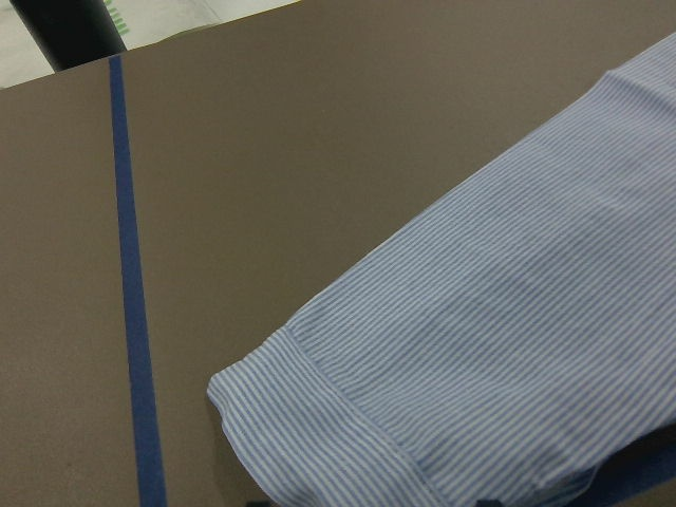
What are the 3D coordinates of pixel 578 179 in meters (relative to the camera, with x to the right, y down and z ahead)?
(0.122, -0.040, 0.251)

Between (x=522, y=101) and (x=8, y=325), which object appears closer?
(x=8, y=325)

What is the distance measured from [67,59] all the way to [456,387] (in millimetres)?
441

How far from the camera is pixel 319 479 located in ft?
0.556

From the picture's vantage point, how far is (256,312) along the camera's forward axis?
228 millimetres

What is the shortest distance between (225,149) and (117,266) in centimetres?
9.7

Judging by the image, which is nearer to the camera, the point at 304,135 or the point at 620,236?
the point at 620,236

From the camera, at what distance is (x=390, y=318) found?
213mm

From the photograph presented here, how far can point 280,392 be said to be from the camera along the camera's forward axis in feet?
0.643

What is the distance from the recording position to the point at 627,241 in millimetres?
222

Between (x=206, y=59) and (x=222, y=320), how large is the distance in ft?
0.773

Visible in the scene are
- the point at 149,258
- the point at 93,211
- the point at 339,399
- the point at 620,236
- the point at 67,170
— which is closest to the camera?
the point at 339,399

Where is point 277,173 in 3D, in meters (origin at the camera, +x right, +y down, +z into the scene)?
(-0.035, -0.048, 0.284)

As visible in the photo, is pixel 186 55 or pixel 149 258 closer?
pixel 149 258

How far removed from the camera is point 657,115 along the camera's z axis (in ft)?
0.888

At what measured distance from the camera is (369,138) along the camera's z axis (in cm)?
29.1

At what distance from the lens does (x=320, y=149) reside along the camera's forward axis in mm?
292

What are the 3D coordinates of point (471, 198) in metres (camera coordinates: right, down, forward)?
(0.068, -0.030, 0.252)

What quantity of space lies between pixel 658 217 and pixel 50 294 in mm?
301

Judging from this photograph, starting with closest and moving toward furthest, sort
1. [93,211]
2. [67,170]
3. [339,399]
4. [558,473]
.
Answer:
1. [558,473]
2. [339,399]
3. [93,211]
4. [67,170]

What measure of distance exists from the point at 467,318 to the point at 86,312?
0.597ft

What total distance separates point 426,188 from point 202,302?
12.9cm

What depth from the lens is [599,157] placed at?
25.7 cm
